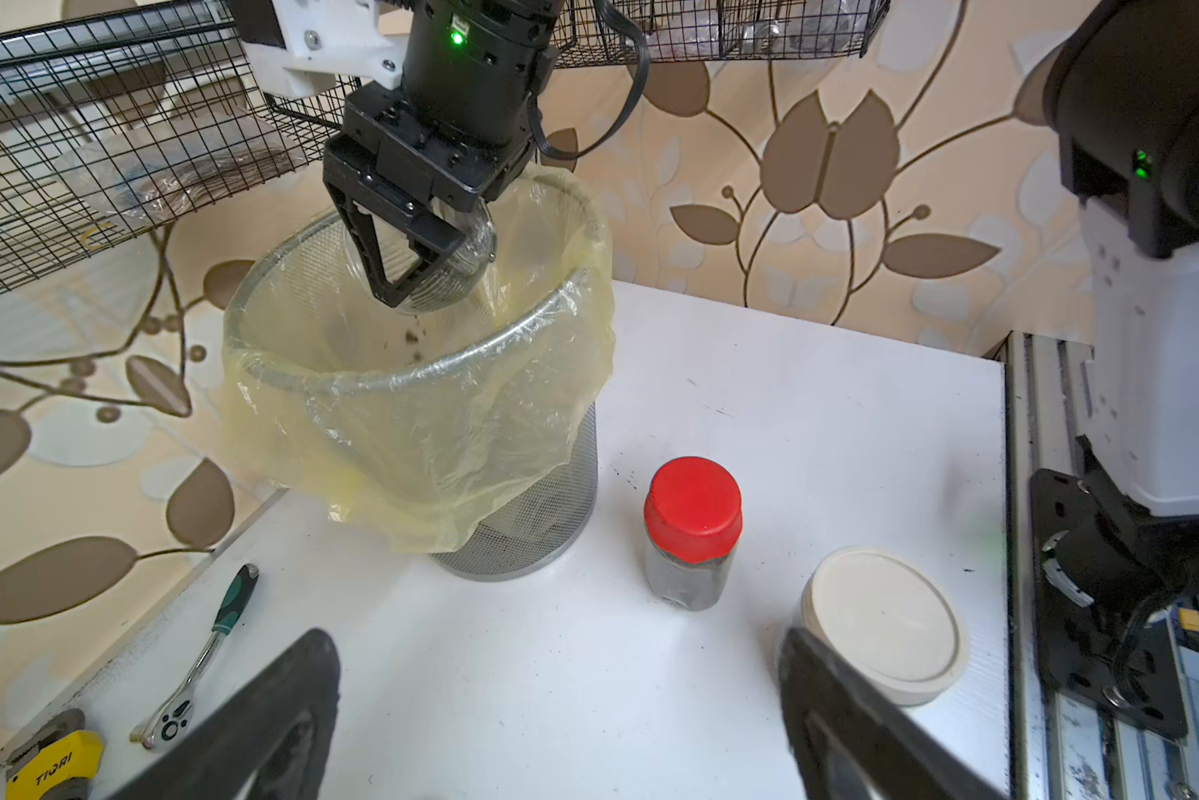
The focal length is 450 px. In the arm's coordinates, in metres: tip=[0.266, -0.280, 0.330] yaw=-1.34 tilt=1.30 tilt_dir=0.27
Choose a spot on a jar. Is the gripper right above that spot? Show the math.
Jar: pixel (695, 495)
Spot straight below the gripper: below the picture
Gap right in the picture: about 0.074 m
Gap up in the picture: about 0.158 m
Picture right, in the arm's axes = (cos(yaw), sin(yaw)) = (cos(-1.34), sin(-1.34)) = (0.229, -0.973)
Picture up, in the arm's axes = (-sin(yaw), cos(yaw)) = (0.973, 0.229)
Move = gap right * picture right + gap up * picture up = 0.074 * (0.229, -0.973) + 0.158 * (0.973, 0.229) = (0.171, -0.036) m
New position = tip + move = (0.266, -0.280) + (0.171, -0.036) = (0.437, -0.316) m
Length of the move = sqrt(0.171^2 + (-0.036)^2) = 0.175 m
Lined up (within 0.02 m)? 0.175 >= 0.02, so no
